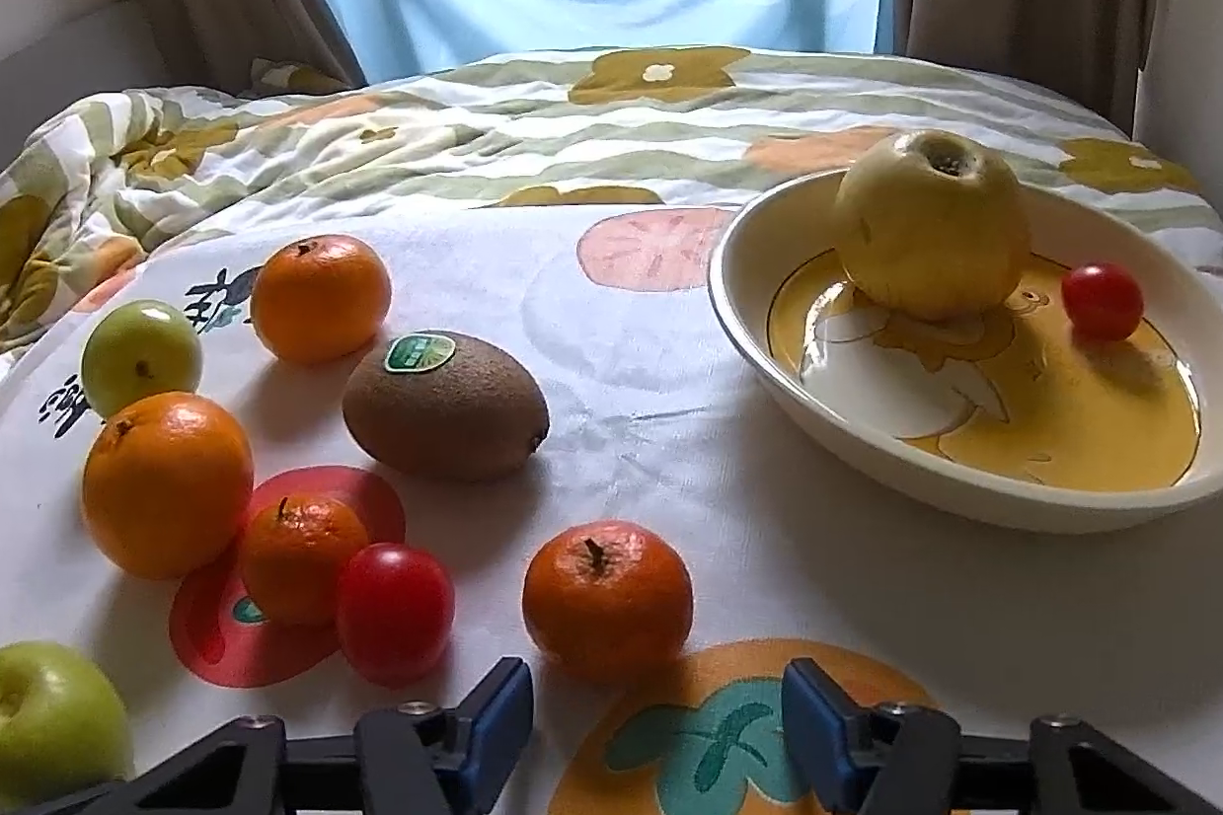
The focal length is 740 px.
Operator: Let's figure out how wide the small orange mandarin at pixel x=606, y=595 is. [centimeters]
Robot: Close to 3.8 cm.
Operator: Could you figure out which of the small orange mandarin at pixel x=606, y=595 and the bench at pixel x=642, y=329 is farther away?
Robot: The bench, it's more distant.
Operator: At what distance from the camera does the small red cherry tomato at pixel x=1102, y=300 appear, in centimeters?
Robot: 22.3 cm from the camera.
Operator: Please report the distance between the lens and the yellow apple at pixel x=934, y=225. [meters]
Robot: The yellow apple at pixel x=934, y=225 sits about 0.212 m away.
